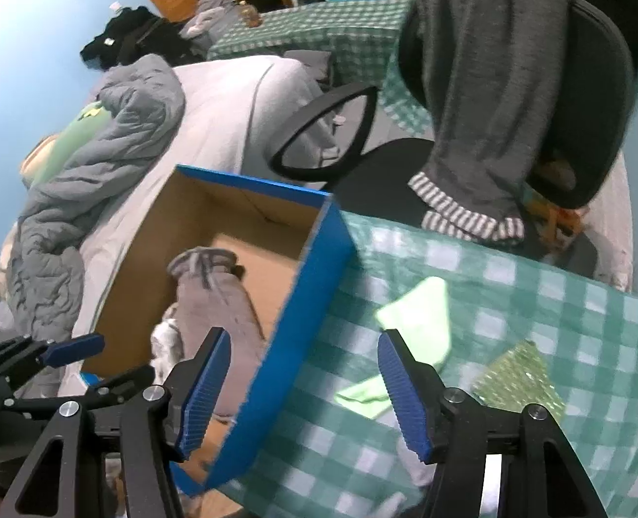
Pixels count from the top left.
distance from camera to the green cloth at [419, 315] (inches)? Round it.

12

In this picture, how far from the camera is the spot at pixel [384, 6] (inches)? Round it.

44

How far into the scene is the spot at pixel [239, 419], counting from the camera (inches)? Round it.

8

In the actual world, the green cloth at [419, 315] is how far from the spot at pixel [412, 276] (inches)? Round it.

2

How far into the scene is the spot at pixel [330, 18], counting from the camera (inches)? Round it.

47

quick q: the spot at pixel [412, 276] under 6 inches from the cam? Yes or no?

No

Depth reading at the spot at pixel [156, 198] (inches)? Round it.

13

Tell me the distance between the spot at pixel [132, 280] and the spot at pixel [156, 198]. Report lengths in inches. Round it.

4

